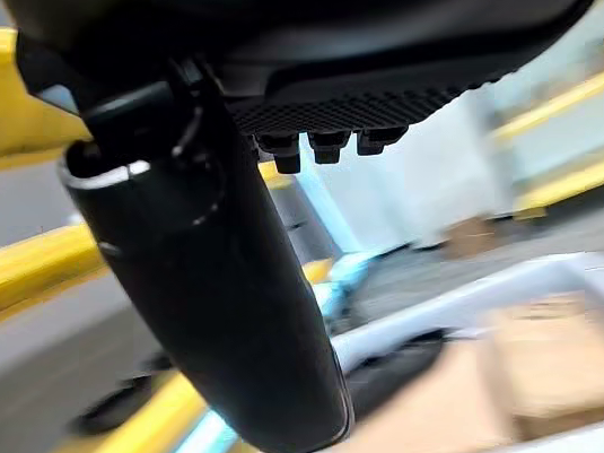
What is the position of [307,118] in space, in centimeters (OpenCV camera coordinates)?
(0.1, -2.2, 7.1)

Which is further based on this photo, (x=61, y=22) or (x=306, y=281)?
(x=306, y=281)

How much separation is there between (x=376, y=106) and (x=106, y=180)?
0.159ft

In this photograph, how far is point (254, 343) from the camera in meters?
0.07

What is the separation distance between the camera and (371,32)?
0.161ft

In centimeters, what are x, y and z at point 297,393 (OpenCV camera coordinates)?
(-0.1, 3.8, 7.5)

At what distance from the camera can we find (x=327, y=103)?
0.212 feet

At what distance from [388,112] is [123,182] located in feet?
0.16

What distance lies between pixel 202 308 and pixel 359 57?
0.157ft

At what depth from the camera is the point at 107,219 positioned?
0.05m

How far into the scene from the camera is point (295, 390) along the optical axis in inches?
2.94

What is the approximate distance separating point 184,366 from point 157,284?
22 mm

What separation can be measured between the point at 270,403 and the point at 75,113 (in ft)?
0.22

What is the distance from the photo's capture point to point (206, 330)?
0.205 ft

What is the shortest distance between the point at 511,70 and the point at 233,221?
0.165 feet

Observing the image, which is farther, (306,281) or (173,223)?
(306,281)

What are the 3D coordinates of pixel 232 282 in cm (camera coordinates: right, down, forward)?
(-1.2, 1.0, 6.0)

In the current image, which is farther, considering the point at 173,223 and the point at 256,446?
the point at 256,446

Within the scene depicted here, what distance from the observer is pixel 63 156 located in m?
0.06

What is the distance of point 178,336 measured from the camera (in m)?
0.06

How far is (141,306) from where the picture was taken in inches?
2.40
